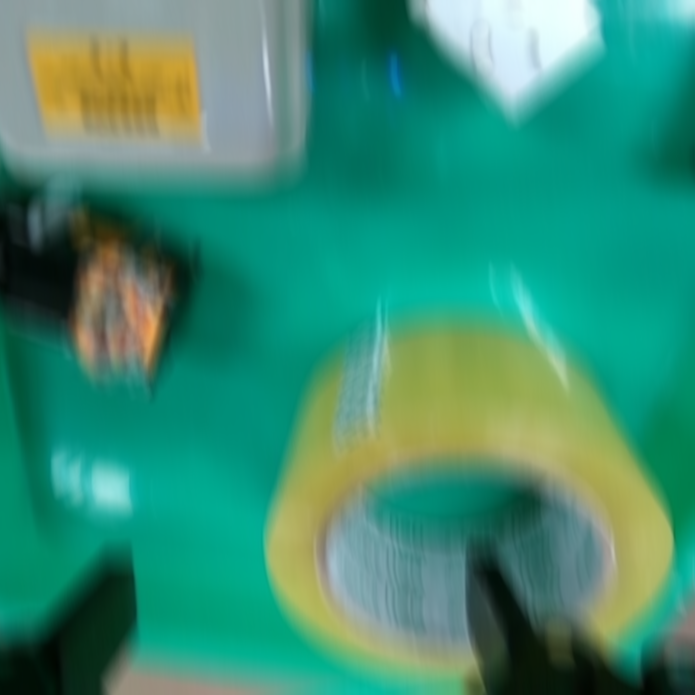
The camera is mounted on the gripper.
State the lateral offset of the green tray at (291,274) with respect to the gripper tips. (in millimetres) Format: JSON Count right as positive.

{"right_mm": -4}

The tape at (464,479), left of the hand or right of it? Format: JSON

{"value": "right"}

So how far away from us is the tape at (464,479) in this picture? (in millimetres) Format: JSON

{"value_mm": 202}

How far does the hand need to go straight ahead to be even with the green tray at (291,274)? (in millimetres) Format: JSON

{"value_mm": 11}

